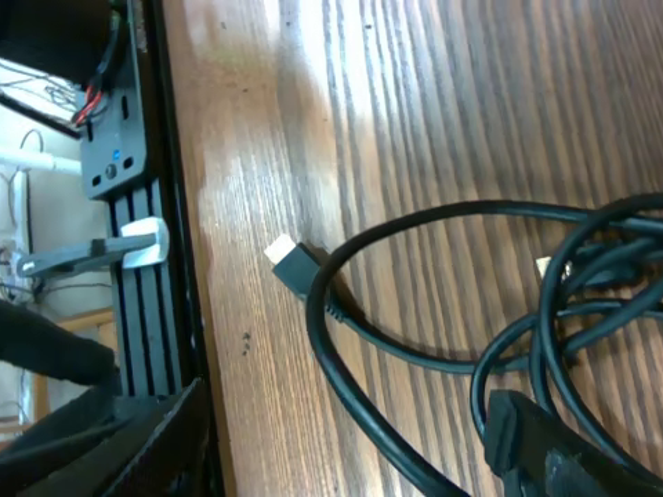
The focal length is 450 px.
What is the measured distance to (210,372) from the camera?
0.27 m

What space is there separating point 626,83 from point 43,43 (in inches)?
11.05

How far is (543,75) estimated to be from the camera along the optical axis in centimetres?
16.7

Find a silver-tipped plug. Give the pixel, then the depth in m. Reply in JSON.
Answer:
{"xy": [285, 258], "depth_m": 0.221}

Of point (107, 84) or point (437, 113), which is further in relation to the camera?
point (107, 84)

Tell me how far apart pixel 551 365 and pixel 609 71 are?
10.6 centimetres

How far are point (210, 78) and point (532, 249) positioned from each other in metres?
0.21

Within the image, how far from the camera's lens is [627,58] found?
5.96 inches

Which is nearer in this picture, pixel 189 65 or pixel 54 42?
pixel 54 42

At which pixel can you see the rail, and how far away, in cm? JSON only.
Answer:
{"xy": [142, 207], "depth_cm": 27.4}

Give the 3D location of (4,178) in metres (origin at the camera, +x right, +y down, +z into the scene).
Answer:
(-1.164, -0.249, 1.643)

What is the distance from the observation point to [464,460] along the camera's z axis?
180 millimetres

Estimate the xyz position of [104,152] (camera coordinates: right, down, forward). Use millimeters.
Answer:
(-140, -59, 281)

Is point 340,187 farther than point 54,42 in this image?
No

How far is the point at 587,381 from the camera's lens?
6.12 inches

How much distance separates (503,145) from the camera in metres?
0.17

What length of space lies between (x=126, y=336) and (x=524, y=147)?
0.25 m

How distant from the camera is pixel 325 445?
0.22 metres

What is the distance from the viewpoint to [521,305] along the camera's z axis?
0.555 ft
